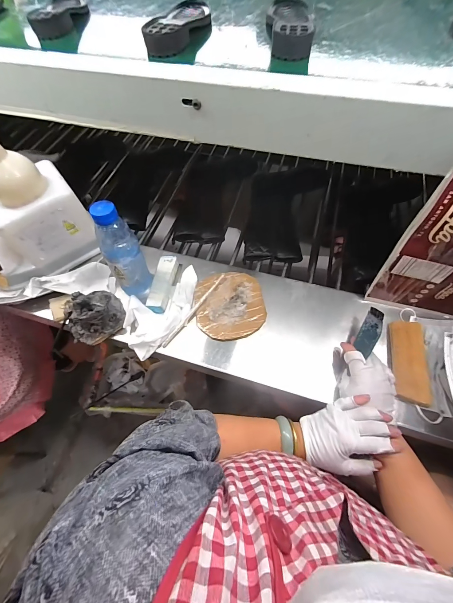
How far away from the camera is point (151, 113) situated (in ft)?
1.335

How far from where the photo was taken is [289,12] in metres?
0.450

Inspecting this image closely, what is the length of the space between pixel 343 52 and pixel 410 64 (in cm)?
9.3

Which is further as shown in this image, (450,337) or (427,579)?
(450,337)

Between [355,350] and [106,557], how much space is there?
0.435 m

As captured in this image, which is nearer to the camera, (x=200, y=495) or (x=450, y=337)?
(x=200, y=495)

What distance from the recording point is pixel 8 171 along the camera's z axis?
45.7cm

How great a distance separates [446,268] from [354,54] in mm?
349

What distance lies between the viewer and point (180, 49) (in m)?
0.418

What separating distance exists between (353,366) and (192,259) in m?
0.418

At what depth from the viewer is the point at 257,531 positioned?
195mm

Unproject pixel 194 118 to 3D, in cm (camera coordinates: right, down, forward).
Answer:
(-4.5, -26.0, 38.3)

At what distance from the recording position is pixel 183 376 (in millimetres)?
877

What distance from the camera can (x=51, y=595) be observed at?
5.90 inches

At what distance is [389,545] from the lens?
26.4 cm

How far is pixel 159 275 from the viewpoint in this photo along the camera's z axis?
1.897 feet

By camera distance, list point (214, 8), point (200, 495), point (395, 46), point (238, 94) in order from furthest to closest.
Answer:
point (214, 8) > point (395, 46) > point (238, 94) > point (200, 495)

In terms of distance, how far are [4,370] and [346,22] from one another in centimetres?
111.8

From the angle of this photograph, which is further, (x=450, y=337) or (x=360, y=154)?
(x=450, y=337)

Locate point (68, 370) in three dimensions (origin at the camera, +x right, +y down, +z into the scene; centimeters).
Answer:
(-74.4, 32.4, 126.4)

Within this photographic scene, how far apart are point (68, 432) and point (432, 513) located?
4.318ft

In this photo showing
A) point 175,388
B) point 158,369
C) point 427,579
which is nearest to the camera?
point 427,579

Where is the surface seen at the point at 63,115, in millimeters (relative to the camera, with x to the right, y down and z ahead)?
(-271, -308, 448)
